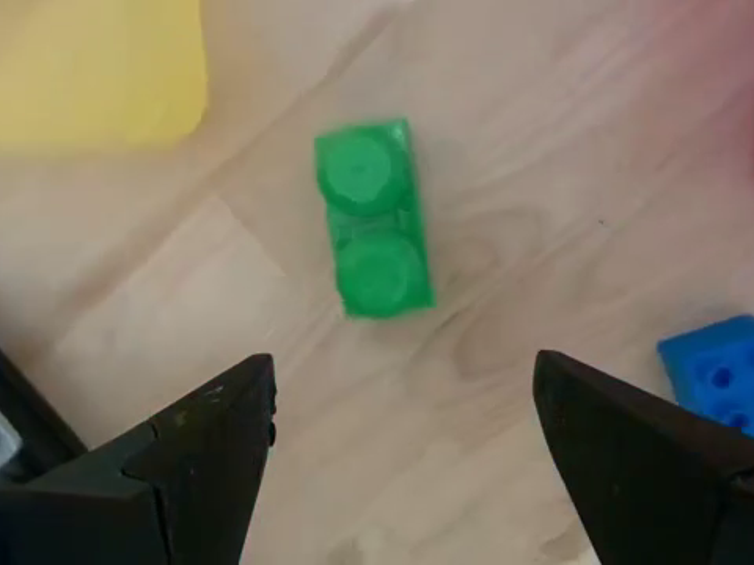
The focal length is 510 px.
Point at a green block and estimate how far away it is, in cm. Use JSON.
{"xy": [368, 182], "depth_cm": 14.8}
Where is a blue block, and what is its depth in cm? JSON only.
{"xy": [734, 369], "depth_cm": 15.9}
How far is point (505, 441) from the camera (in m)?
0.19
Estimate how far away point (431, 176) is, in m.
0.18
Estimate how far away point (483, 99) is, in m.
0.17
